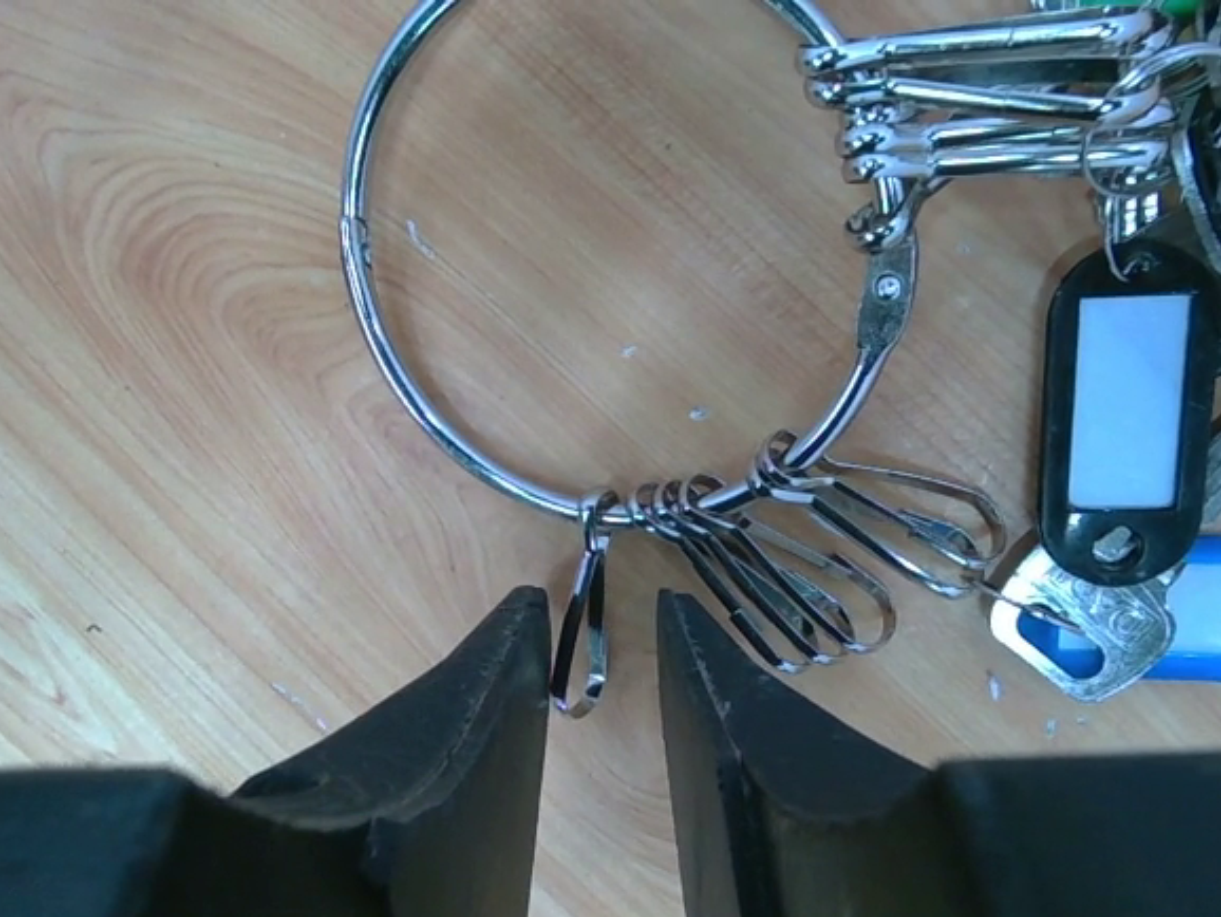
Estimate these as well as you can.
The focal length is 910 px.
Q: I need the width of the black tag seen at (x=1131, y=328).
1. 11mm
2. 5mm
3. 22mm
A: 3
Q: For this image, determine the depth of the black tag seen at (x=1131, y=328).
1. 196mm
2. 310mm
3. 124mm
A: 3
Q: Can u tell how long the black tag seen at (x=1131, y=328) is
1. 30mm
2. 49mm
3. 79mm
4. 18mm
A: 2
